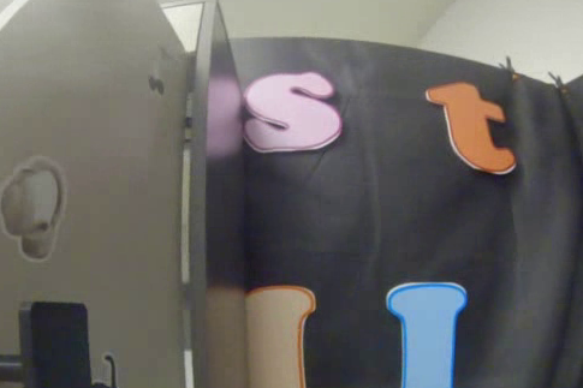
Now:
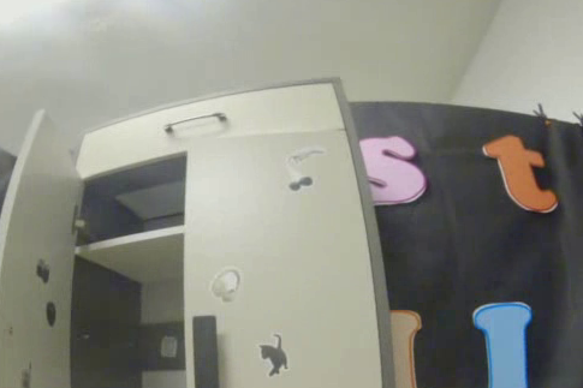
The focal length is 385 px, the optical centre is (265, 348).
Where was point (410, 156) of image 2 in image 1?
[326, 96]
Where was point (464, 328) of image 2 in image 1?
[375, 311]
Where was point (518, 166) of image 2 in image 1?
[470, 118]
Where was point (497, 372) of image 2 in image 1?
[413, 369]
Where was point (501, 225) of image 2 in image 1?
[438, 187]
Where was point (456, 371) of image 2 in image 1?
[360, 365]
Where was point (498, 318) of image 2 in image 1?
[421, 301]
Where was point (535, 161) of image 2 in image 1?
[493, 114]
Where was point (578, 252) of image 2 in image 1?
[536, 228]
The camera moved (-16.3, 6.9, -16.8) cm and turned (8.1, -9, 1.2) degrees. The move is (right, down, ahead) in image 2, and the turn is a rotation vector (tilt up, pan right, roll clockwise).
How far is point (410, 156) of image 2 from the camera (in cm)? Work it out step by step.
In image 1: (326, 96)
Lens distortion: too large to triangulate
Depth ≈ 85.6 cm
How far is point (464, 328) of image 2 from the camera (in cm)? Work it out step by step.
In image 1: (375, 311)
Lens distortion: too large to triangulate
Depth ≈ 81.7 cm
